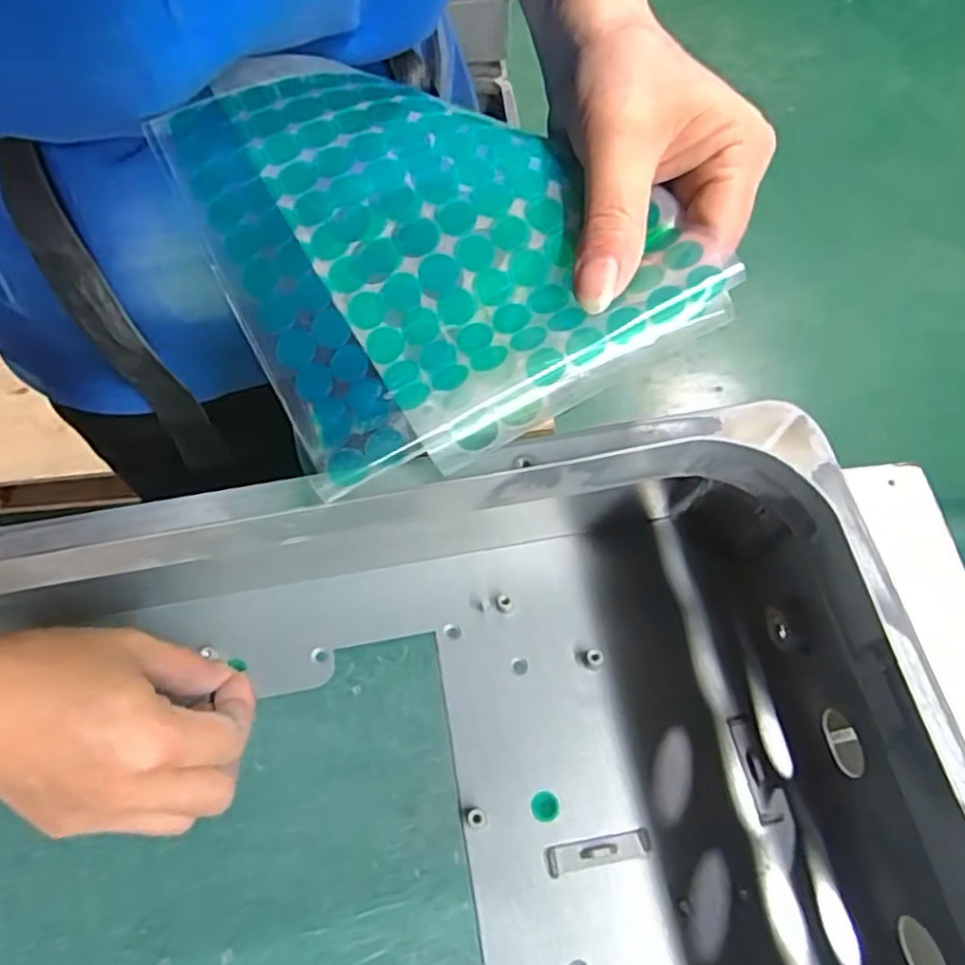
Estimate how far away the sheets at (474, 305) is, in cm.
22.7
